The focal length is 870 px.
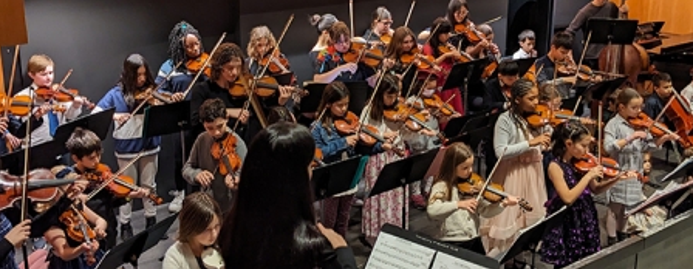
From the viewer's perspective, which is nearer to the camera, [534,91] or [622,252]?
[622,252]

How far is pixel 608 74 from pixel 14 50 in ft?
16.5

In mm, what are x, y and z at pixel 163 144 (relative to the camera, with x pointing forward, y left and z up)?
(6661, 1407, -77)

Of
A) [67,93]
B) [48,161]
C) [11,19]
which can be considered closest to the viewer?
[11,19]

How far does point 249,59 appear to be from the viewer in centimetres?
671

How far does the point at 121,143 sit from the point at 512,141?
260cm

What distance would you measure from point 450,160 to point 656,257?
123 centimetres

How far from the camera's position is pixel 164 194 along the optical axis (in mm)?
6760

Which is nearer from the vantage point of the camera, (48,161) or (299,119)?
(48,161)

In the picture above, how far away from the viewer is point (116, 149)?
19.4ft

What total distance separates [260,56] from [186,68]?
562 millimetres

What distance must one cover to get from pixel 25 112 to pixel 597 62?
5495 mm

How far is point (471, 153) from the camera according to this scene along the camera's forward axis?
4848 mm

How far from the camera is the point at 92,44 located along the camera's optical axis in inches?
248

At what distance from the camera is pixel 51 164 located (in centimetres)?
486

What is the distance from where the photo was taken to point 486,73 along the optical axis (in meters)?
7.44

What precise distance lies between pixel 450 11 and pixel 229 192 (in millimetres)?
3689

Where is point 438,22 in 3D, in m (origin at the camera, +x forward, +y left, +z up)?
(7.50, -0.79, 0.97)

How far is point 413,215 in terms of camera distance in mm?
6426

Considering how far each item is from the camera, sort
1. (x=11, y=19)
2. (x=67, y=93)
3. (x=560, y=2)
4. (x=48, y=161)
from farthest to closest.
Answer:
(x=560, y=2) > (x=67, y=93) > (x=48, y=161) > (x=11, y=19)

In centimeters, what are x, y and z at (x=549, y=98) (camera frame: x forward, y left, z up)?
(591, -139, 25)

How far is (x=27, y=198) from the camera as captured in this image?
4.35m
